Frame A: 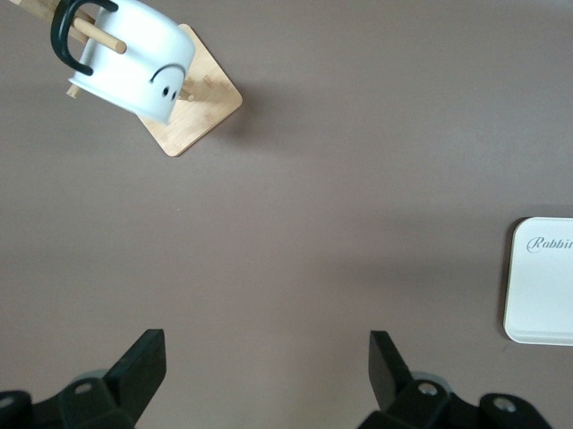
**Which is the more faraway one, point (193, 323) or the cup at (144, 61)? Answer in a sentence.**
Point (193, 323) is further.

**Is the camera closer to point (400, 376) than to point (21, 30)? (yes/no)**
Yes.

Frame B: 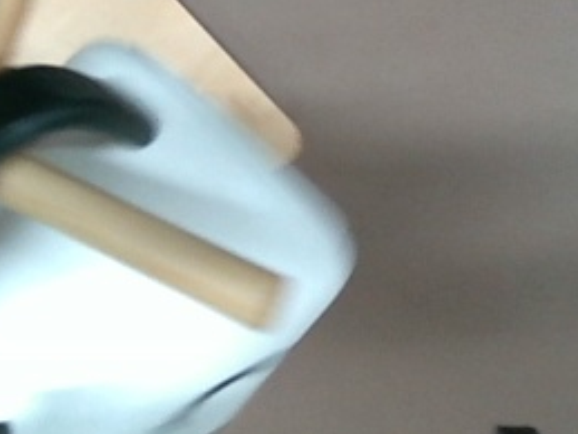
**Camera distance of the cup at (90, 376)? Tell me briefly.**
18.1cm, roughly.

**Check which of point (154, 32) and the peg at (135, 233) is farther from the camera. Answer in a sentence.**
It would be point (154, 32).

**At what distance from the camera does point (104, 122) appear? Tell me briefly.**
15.8cm.

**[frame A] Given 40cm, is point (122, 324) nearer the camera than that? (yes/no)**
No.

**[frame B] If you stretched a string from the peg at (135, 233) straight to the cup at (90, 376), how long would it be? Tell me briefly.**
approx 4.8cm

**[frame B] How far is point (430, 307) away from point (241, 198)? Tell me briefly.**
Around 32.1cm.

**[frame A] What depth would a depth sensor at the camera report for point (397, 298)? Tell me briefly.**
Roughly 60.6cm from the viewpoint.

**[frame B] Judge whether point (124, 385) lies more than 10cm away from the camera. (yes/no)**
Yes.

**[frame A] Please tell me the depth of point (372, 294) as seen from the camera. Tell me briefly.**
Approximately 60.7cm.

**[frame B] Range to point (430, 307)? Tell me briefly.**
Maybe 48.1cm.

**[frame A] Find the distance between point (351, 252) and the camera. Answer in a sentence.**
It's about 60.1cm away.

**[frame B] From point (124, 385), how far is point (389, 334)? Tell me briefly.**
Roughly 31.3cm.

